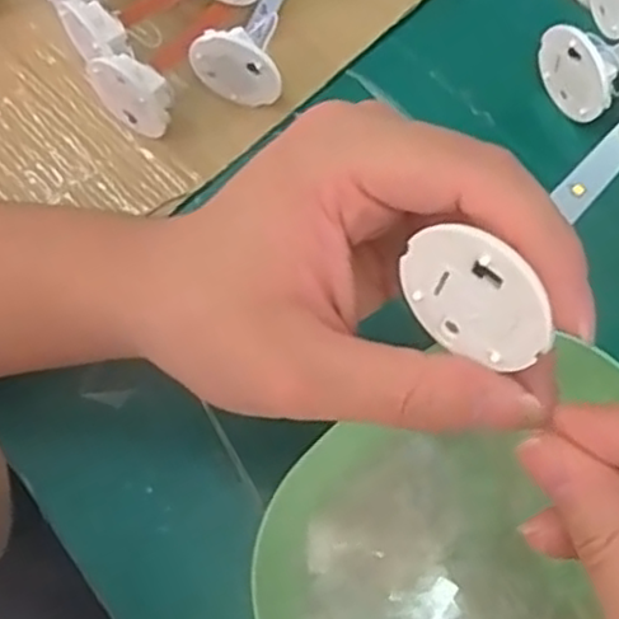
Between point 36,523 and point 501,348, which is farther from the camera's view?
point 36,523

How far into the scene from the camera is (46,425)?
320 mm

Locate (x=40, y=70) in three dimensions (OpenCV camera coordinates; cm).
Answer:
(-12.2, -10.9, 39.0)

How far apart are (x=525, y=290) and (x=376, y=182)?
41mm

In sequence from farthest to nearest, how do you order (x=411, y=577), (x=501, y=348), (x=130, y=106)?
(x=130, y=106), (x=411, y=577), (x=501, y=348)

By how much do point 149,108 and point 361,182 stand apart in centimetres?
17.7

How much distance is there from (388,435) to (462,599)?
0.06 metres

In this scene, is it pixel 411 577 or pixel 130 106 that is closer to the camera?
pixel 411 577

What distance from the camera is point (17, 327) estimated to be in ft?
0.91

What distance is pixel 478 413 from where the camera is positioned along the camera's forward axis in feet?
0.65

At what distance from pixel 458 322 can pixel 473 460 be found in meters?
0.10

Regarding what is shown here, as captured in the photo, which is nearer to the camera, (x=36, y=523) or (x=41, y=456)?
(x=41, y=456)

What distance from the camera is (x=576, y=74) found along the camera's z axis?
316mm

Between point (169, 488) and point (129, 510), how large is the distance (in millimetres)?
15

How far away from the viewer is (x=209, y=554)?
299 millimetres

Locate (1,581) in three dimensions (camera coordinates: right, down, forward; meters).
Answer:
(-0.225, 0.200, 0.654)

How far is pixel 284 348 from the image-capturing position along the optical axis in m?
0.20

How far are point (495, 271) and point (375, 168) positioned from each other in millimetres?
35

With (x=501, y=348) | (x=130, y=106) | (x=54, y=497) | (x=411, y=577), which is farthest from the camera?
(x=130, y=106)

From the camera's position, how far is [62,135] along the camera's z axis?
372 mm

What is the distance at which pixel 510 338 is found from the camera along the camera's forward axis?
18.6 cm

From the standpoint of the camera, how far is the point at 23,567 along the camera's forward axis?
657 mm

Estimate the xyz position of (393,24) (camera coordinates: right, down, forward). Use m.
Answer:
(0.037, -0.126, 0.363)
